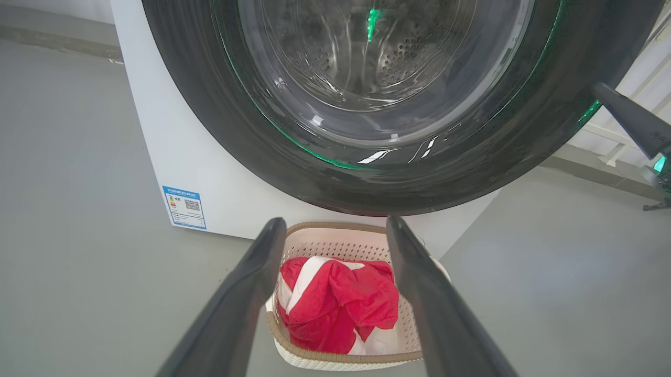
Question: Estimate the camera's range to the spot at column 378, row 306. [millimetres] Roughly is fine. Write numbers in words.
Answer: three hundred eighty-four millimetres

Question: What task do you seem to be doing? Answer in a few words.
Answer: Moving laundry between basket and washer

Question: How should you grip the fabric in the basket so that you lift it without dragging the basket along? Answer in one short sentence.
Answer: Pinch a raised fold of the cloth near the middle, clear of the basket's rim, and lift straight up.

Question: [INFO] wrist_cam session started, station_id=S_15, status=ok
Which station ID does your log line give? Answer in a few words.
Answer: S_15

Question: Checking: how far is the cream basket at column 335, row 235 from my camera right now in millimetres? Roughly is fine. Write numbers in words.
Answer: four hundred ninety-seven millimetres

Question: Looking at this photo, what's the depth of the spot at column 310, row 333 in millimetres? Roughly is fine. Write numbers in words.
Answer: four hundred five millimetres

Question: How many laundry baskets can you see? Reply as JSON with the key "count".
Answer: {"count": 1}

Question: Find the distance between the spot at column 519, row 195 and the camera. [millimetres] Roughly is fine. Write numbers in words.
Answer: one thousand one hundred nineteen millimetres

